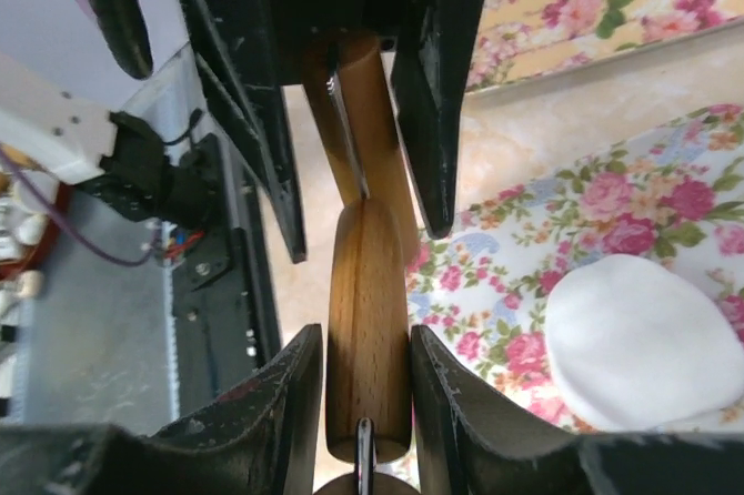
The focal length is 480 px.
Q: Would pushing the wooden roller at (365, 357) to the right, as seen from the camera, move it toward the dumpling wrapper?
A: yes
Q: From the camera's viewpoint, on which side of the dumpling wrapper is the wooden roller not located: left or right?
A: right
Q: To make 'the dumpling wrapper is ___ the camera than the wooden roller' true, which would you put in the blank, closer to or farther from?
A: farther from
Q: If depth keying removed only the more distant of the wooden roller and the dumpling wrapper, would the dumpling wrapper disappear from the picture?
A: yes
Q: If the photo were mistakenly rotated 180 degrees and then flipped left-to-right, which side of centre would the yellow floral tray at (542, 38) be on, left or right?
A: right
